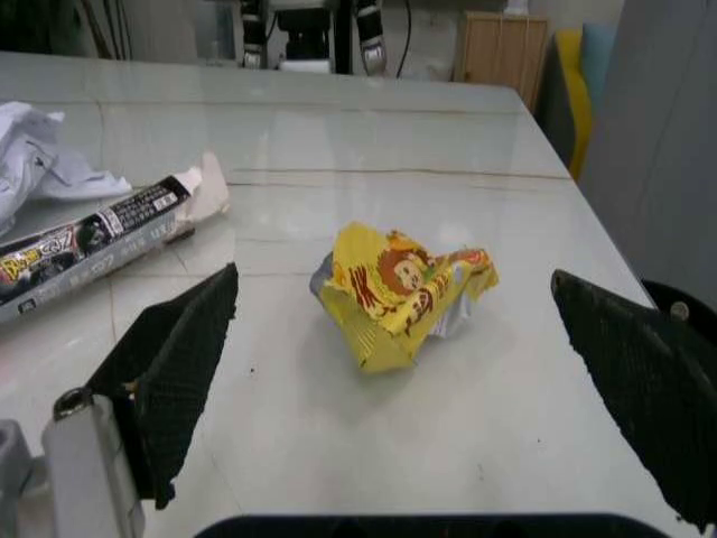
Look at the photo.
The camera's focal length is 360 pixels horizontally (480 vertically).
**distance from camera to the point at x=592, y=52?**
Looking through the camera, the point at x=592, y=52 is about 158.1 cm away.

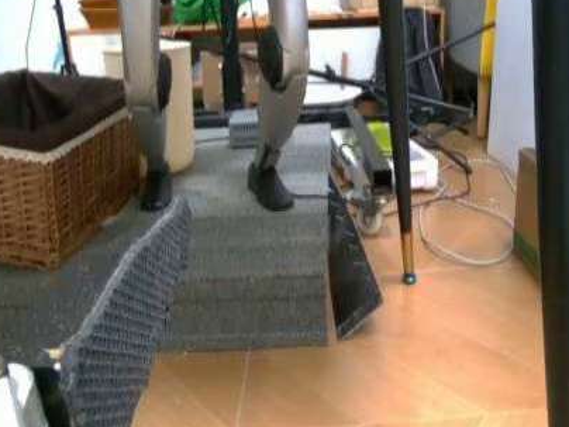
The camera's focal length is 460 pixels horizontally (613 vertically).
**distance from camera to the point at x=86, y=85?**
Looking through the camera, the point at x=86, y=85 is about 122.5 cm away.

